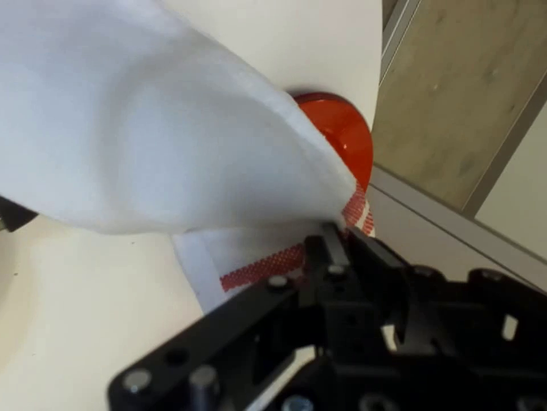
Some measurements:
**Compute the depth difference, pixel [202, 230] minus pixel [473, 365]. (Unit: centimeters) Digits only.**
9.3

**From pixel [473, 365], how far is pixel [364, 229] (centimeters)? Digits only.**
9.5

**So how far away from us is pixel [536, 312] in this picture (centimeters)? Digits only.**
11.0

**i need the depth for pixel [364, 229]
(Unit: centimeters) Digits only.**
17.8

